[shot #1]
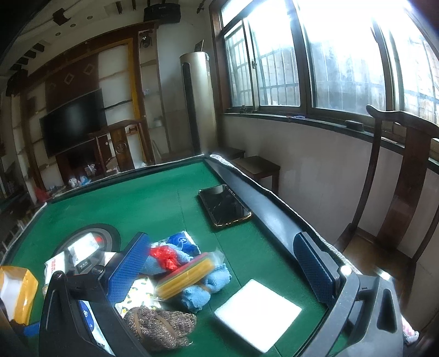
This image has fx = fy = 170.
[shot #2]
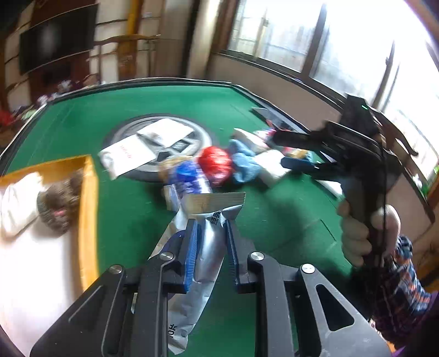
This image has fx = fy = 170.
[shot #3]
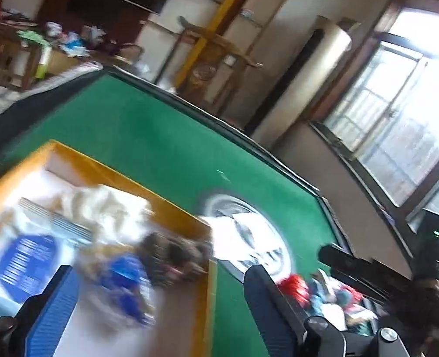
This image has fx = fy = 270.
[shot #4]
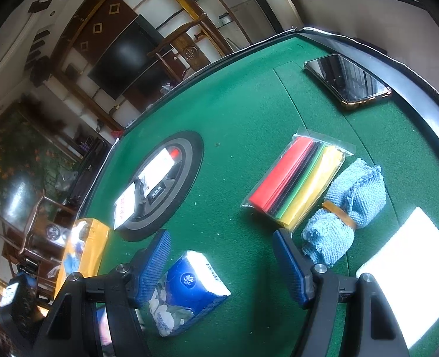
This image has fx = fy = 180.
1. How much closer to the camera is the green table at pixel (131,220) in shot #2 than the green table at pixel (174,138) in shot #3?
388 mm
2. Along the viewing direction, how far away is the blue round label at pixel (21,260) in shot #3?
around 162 mm
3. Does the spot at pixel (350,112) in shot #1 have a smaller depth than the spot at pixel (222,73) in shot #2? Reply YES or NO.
YES
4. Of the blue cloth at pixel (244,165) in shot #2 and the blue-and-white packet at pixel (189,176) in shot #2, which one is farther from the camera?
the blue cloth
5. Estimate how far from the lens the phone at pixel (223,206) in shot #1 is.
around 369 mm
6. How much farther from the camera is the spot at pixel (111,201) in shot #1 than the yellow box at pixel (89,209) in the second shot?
314 mm
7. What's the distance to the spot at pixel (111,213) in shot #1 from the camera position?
around 405 mm
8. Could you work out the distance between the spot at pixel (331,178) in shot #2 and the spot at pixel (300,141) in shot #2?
around 85 mm
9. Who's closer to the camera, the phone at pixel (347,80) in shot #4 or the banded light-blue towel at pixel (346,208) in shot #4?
the banded light-blue towel
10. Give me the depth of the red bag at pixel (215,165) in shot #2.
around 237 mm
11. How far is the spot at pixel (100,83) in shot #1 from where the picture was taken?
around 1648 mm
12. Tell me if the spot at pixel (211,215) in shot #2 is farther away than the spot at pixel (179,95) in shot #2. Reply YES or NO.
NO
